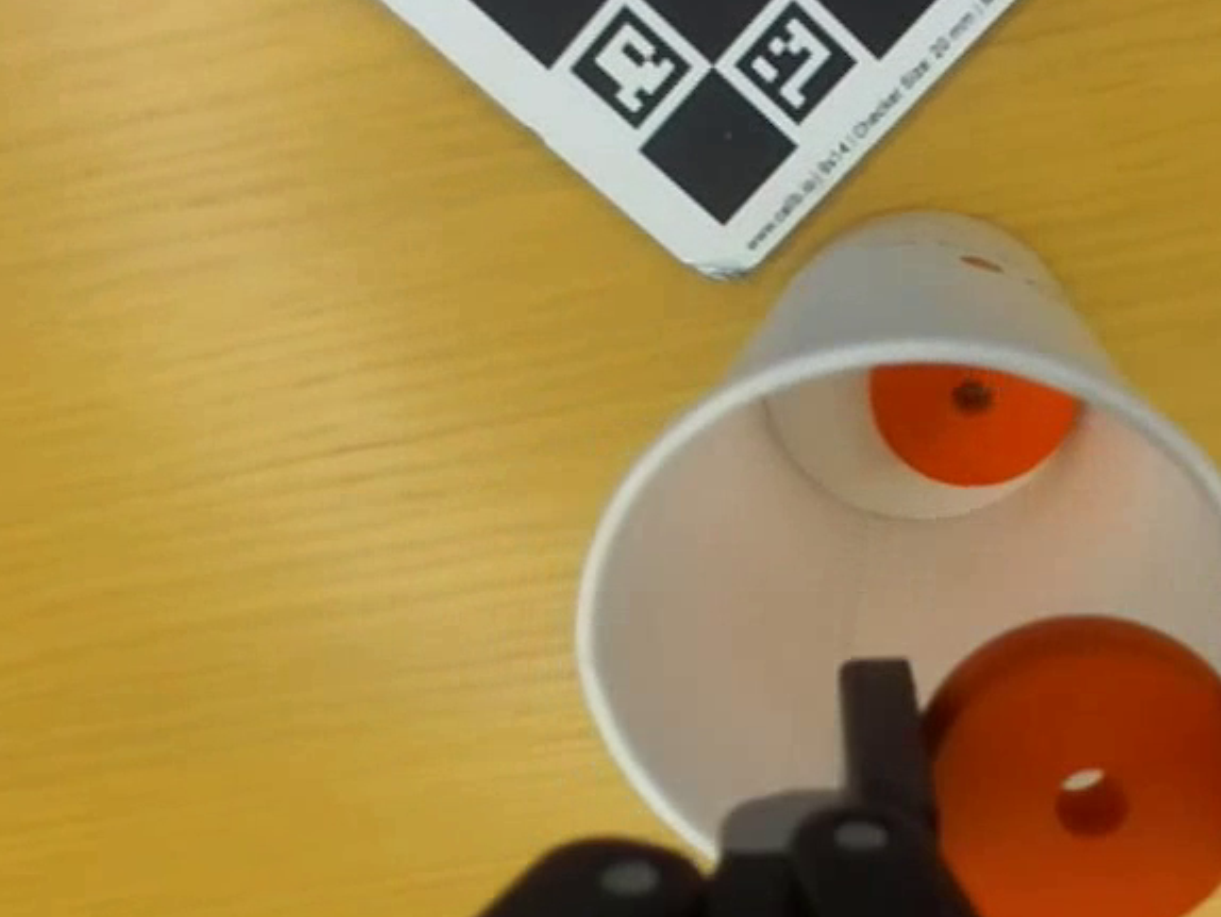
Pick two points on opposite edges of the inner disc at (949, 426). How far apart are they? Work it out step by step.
True size: about 3.6 cm
Edge pixels: (875, 426), (1075, 426)
Size in the image = 1075 - 875 = 200 px
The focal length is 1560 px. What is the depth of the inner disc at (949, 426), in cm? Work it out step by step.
Distance = focal length * true size / size in the image = 1560 * 3.6 / 200 = 28.1 cm
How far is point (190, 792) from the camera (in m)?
0.361
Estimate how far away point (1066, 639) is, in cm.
16.1
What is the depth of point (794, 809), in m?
0.144
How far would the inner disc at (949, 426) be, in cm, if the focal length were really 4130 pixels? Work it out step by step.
Distance = focal length * true size / size in the image = 4130 * 3.6 / 200 = 74.3 cm
